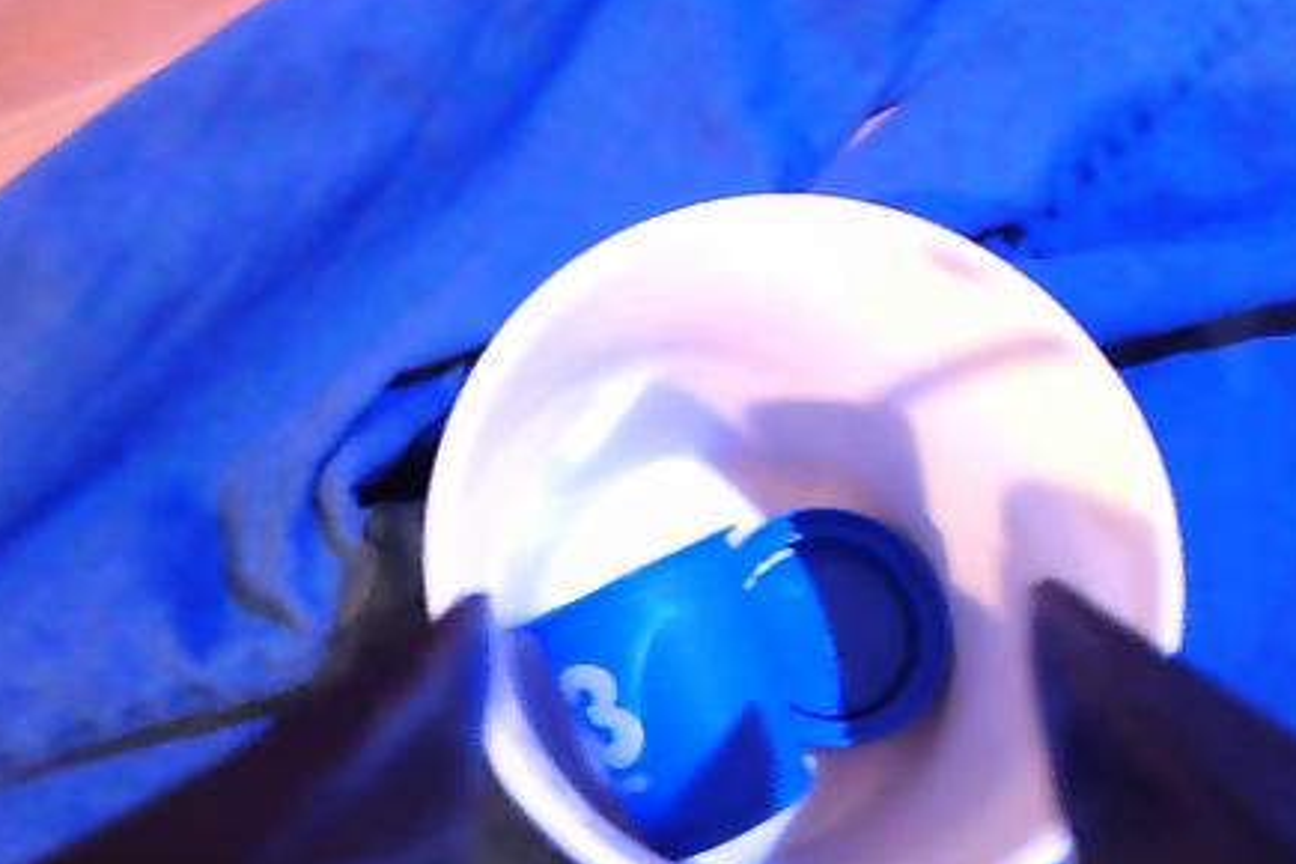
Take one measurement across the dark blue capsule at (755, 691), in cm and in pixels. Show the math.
Physical span ≈ 3.4 cm
Edges: (686, 548), (806, 798)
Span in the image = √((806 - 686)² + (798 - 548)²) = 277 px
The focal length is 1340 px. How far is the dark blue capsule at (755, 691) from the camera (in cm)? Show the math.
Depth = focal length · physical span / span in the image = 1340 · 3.4 / 277 = 16.4 cm
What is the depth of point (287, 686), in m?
0.184
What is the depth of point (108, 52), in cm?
25.3
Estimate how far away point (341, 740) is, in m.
0.097
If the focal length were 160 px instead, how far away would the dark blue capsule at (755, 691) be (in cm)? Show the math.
Depth = focal length · physical span / span in the image = 160 · 3.4 / 277 = 2.0 cm
